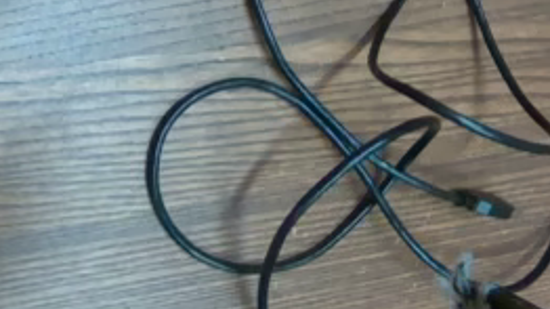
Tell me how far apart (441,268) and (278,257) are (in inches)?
3.89

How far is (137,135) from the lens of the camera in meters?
0.32

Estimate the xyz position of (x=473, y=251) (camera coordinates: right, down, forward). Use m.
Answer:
(0.105, 0.051, 0.414)

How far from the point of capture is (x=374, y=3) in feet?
1.22

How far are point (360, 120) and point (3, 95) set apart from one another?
18.4 cm

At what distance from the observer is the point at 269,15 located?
1.125 feet

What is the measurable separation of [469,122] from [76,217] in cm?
21.1

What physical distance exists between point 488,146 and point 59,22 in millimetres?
249

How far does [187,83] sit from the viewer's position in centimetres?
32.5

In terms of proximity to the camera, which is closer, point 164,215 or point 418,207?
point 164,215

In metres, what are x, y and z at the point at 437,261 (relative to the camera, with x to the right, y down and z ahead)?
(0.084, 0.056, 0.403)

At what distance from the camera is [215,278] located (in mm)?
342

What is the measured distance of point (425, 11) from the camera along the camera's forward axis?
386 mm

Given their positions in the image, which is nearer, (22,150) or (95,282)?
(22,150)

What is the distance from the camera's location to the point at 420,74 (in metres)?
0.39

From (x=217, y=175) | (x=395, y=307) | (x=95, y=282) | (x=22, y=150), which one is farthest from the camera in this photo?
(x=395, y=307)

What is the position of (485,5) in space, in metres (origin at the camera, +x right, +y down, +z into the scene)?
(0.115, -0.084, 0.405)

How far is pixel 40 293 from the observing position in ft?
0.99

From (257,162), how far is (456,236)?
0.13 metres

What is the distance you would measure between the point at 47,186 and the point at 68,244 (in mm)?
29

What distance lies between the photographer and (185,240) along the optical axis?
329mm

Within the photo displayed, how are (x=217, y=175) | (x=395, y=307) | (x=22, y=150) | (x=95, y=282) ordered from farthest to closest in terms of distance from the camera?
(x=395, y=307) → (x=217, y=175) → (x=95, y=282) → (x=22, y=150)
